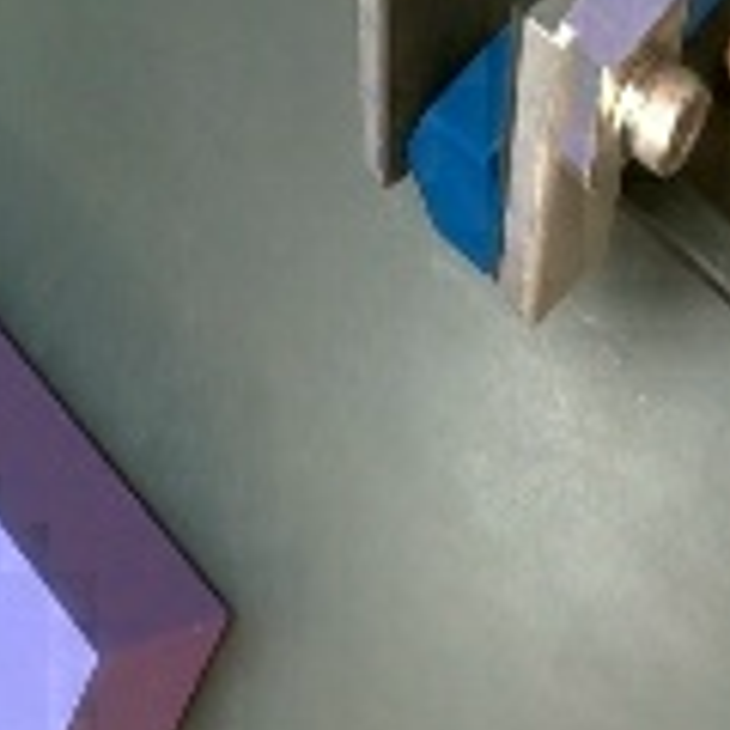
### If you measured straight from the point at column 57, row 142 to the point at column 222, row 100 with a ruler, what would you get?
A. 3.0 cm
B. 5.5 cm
B. 5.5 cm

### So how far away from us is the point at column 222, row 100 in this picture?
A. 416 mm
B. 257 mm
B. 257 mm

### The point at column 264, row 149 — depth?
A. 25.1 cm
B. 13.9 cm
A. 25.1 cm

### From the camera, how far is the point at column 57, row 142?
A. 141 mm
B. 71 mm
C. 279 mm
C. 279 mm

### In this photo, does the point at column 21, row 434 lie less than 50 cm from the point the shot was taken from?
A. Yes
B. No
A. Yes

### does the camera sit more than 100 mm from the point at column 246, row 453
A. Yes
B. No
A. Yes

